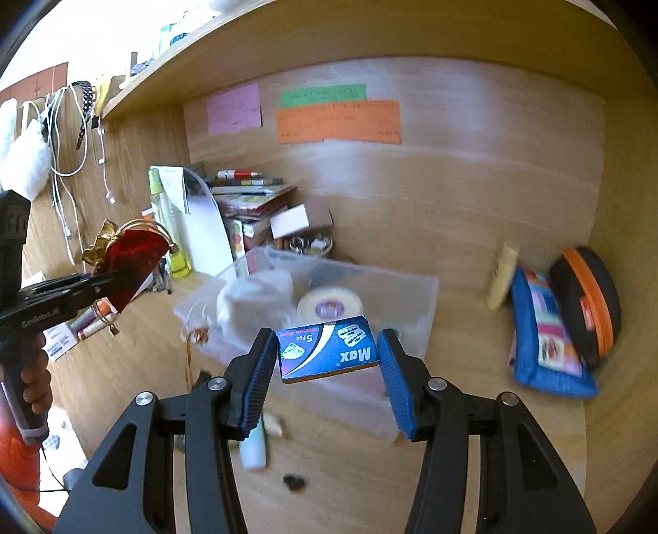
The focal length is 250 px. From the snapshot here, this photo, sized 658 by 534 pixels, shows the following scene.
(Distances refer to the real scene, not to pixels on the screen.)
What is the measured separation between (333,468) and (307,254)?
28.6 centimetres

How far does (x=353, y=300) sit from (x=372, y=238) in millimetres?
177

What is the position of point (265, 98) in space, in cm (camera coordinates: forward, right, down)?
(35.2, -10.2, -29.7)

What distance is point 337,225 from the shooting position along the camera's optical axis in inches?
16.70

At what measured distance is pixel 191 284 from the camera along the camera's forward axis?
1.389 feet

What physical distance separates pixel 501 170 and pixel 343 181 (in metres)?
0.239

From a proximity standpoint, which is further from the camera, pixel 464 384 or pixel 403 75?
pixel 403 75

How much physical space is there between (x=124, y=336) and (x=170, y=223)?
221mm

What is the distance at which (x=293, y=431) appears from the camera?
203mm

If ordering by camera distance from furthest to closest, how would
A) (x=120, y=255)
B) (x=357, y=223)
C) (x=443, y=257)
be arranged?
(x=357, y=223) → (x=443, y=257) → (x=120, y=255)

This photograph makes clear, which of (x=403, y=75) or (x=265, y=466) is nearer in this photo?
(x=265, y=466)

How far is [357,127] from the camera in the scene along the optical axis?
0.324 metres

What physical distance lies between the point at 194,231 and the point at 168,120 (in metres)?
0.284

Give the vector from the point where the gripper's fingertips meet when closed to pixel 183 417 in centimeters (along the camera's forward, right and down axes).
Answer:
(-6.8, -4.6, 0.9)

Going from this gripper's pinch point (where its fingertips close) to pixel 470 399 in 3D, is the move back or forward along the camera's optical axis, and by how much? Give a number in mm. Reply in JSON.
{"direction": "back", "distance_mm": 61}

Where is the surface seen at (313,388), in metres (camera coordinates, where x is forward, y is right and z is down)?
(0.185, -0.010, 0.091)

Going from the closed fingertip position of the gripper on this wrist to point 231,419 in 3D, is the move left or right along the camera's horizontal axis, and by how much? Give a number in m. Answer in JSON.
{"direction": "left", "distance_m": 0.029}

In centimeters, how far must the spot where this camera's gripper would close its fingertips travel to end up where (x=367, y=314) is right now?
21.2

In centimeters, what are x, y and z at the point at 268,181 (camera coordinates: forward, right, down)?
(39.7, -9.5, -15.1)

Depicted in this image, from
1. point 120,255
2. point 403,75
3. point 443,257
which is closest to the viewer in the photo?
point 120,255

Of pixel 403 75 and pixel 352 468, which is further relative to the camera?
pixel 403 75

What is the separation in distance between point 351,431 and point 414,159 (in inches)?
13.35

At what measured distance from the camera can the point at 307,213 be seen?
14.28 inches

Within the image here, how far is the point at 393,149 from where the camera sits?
31.9 cm

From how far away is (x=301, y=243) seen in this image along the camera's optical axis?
1.274 ft

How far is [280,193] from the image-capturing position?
386mm

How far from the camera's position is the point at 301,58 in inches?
9.73
